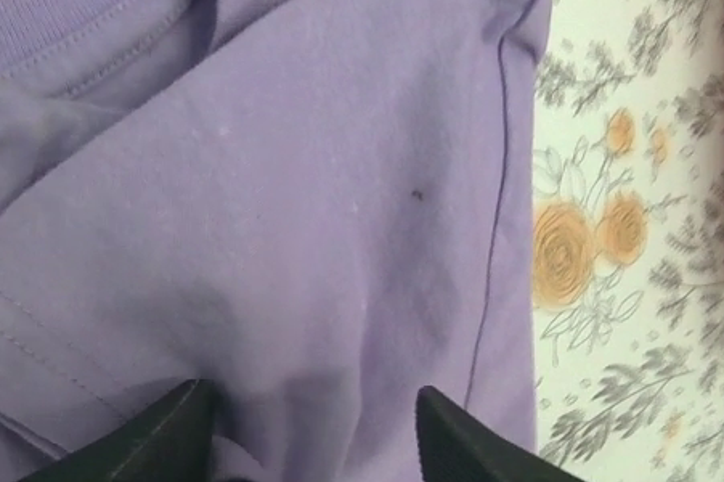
To swap the places of the collar at (7, 34) and the short sleeve at (135, 299), which way in the image must the collar at (7, 34) move, left or right?
right

Suppose the short sleeve at (135, 299) gets nudged to the right in the picture; would it end up more centred?
yes

If you index the photo as a matrix with rows counted from the top, does the short sleeve at (135, 299) sit in a later row than the collar at (7, 34)?
yes

